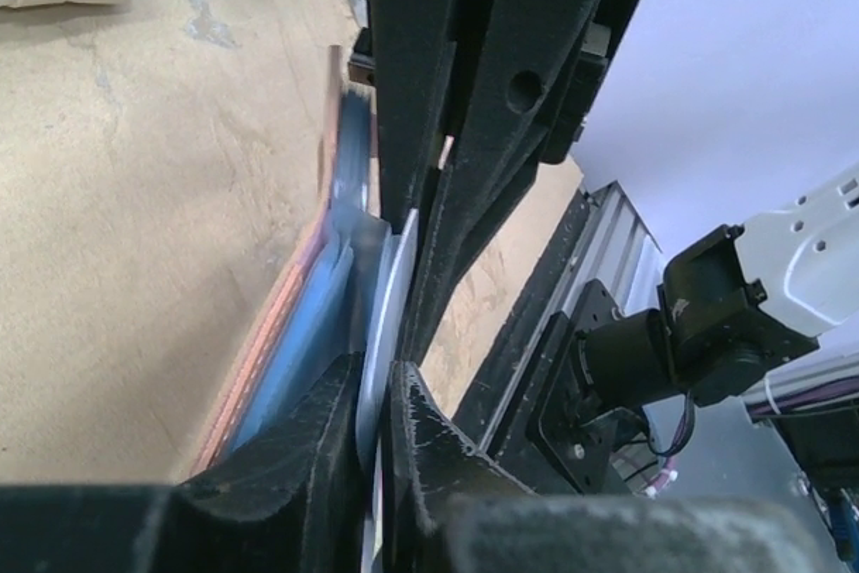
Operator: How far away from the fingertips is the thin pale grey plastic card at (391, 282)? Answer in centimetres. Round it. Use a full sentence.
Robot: The gap between the jaw tips and the thin pale grey plastic card at (391, 282) is about 2 centimeters.
